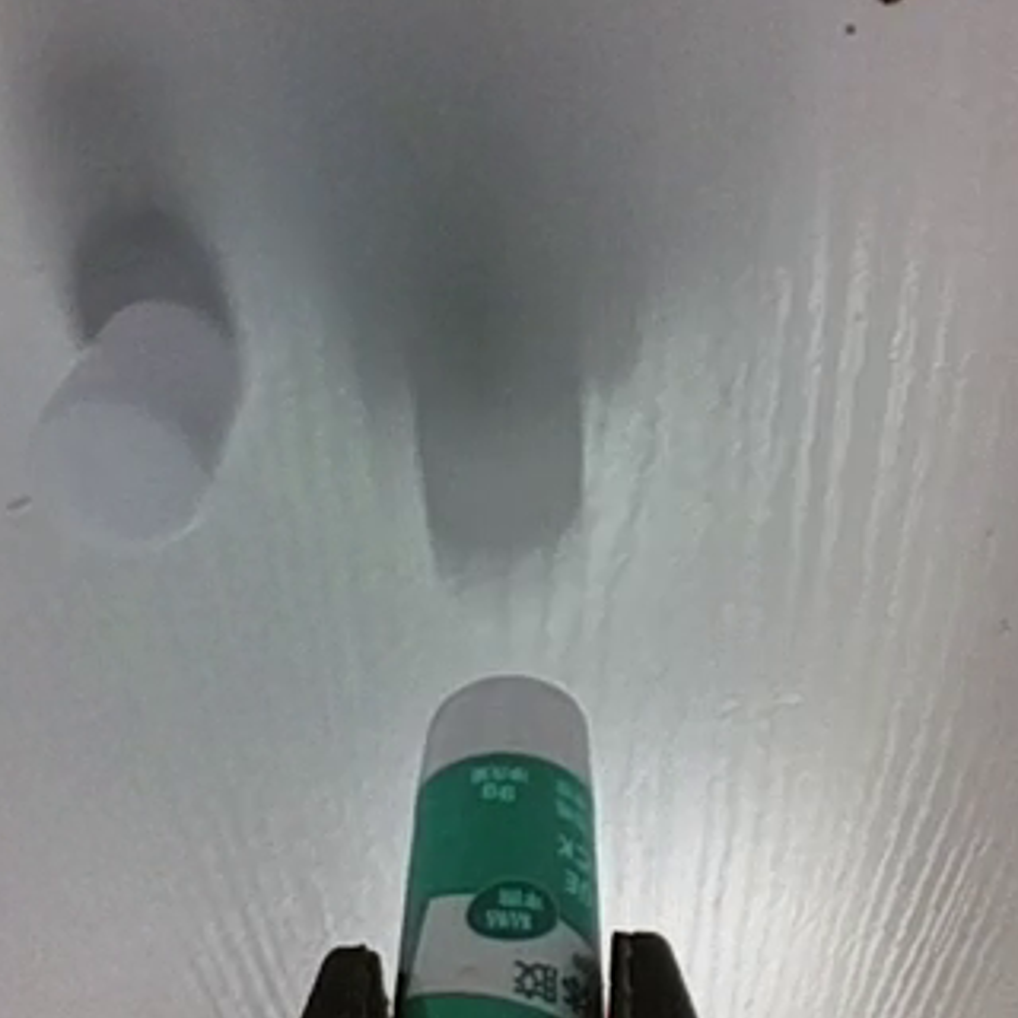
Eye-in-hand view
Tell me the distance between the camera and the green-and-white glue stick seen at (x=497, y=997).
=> 8.3 cm
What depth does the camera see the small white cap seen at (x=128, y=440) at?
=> 10.6 cm
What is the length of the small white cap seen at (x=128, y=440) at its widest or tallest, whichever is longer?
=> 2.8 cm
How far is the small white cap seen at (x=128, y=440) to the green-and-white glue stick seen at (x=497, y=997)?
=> 6.4 cm
